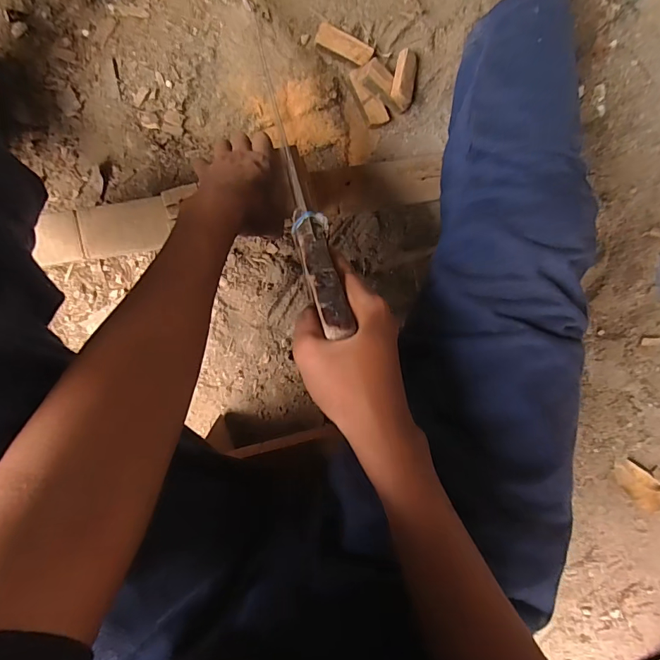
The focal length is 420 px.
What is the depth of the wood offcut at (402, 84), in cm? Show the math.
Opposite edges: (412, 50), (399, 111)
Real span ≈ 7.6 cm
Span in pixels = √((412 - 399)² + (111 - 50)²) = 62 px
Depth = focal length · real span / span in pixels = 420 · 7.6 / 62 = 51.5 cm
